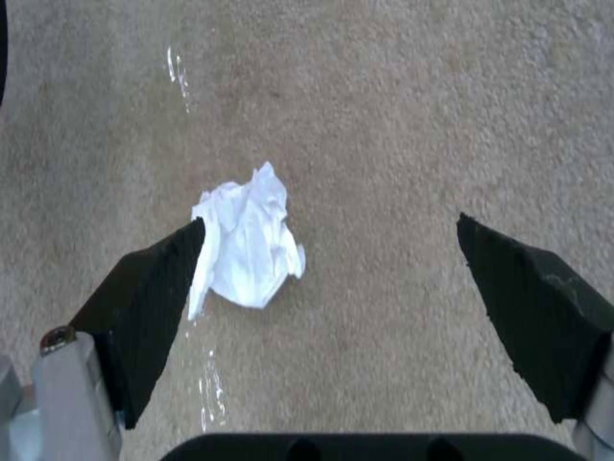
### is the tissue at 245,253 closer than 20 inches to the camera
yep

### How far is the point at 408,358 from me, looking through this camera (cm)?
It's about 20.6 centimetres away.

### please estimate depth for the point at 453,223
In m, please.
Around 0.208 metres.

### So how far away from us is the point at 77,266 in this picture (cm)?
That's 27.0 centimetres.

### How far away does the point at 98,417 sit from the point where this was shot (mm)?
It's roughly 61 millimetres from the lens.

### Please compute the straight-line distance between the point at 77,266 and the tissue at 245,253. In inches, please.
Somewhere around 6.5 inches.

